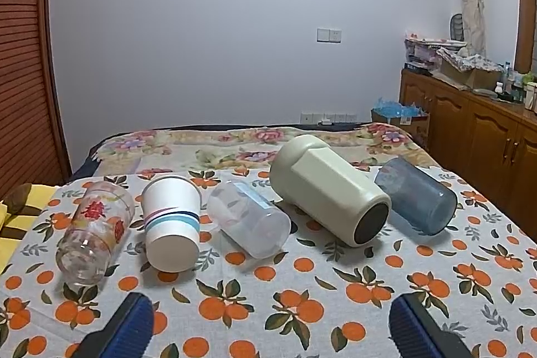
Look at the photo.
Question: In which direction, rightward or leftward from the camera, would a sideways sweep of the white paper cup seen at (170, 221) bring it into contact with the cream faceted tumbler?
(A) leftward (B) rightward
Answer: (B) rightward

Question: If the right half of the photo were blacked out, could you still see the white paper cup seen at (170, 221)?
(A) yes (B) no
Answer: (A) yes

Question: If the blue translucent cup seen at (417, 195) were shoved sideways into the cream faceted tumbler, which side of the blue translucent cup seen at (417, 195) would take the hit, left or right, as the camera sees it?
(A) left (B) right
Answer: (A) left

